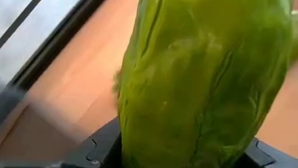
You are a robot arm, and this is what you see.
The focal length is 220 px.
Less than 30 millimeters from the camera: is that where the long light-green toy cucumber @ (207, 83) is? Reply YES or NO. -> NO
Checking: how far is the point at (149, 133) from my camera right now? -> 61 millimeters, roughly.
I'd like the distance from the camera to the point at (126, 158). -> Maybe 68 millimeters.
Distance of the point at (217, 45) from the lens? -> Somewhere near 52 millimeters.
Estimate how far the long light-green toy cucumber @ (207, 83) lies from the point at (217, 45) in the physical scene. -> approx 9 millimeters
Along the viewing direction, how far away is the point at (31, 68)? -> Around 307 millimeters.
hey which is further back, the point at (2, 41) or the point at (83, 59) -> The point at (2, 41) is the more distant one.
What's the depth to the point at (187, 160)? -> 63 millimeters.
